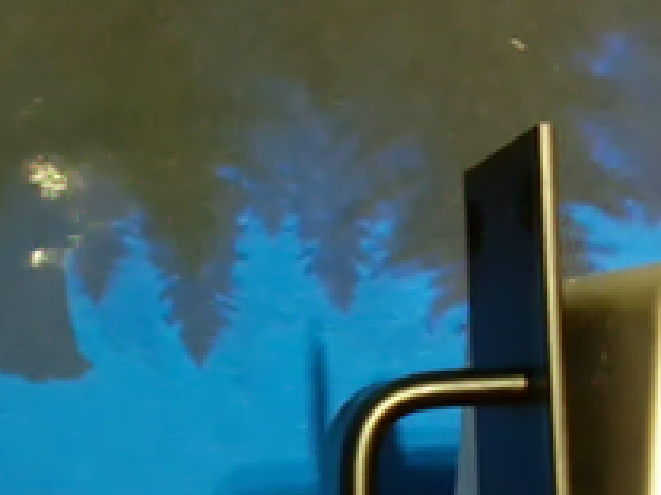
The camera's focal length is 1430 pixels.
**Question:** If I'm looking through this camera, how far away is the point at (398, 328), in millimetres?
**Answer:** about 378 millimetres

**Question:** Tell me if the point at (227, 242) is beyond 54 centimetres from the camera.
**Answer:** no

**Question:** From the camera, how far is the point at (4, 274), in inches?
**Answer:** about 14.1 inches

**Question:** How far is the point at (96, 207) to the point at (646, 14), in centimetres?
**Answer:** about 15.2 centimetres

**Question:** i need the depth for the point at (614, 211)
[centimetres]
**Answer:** about 39.2 centimetres

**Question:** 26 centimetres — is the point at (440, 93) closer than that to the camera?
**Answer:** no

